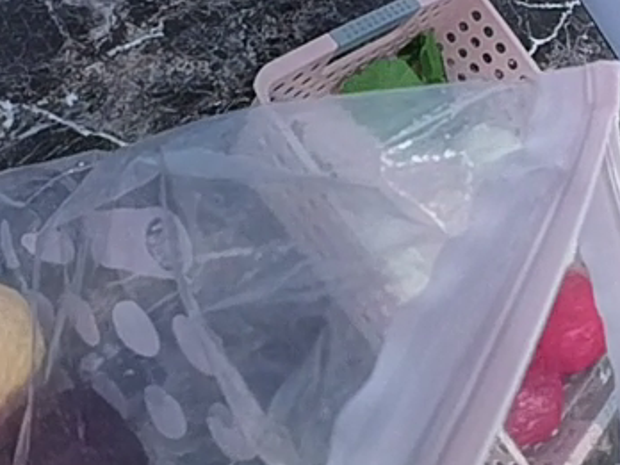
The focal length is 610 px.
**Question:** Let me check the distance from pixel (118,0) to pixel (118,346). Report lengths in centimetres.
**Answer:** Somewhere around 23.3 centimetres.

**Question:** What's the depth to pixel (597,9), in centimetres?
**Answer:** About 66.7 centimetres from the camera.

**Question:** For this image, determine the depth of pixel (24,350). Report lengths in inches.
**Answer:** Looks like 10.3 inches.

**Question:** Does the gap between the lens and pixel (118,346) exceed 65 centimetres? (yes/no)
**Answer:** no

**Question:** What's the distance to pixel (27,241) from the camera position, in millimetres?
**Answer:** Its depth is about 314 millimetres.

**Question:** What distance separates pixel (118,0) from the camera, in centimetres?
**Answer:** Roughly 38.5 centimetres from the viewpoint.

